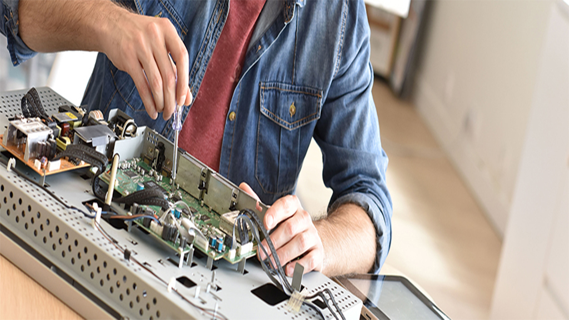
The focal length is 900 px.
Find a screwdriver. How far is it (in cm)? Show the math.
Position in the image: (176, 133)
Edges: (173, 191), (179, 105)
Span in the image = sqrt((179 - 173)**2 + (191 - 105)**2) = 86 px
True span ~ 12.0 cm
Distance = focal length * true span / span in the image = 900 * 12.0 / 86 = 125.6 cm
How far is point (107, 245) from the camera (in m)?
1.055
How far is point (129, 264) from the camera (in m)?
1.038
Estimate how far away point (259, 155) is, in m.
1.609
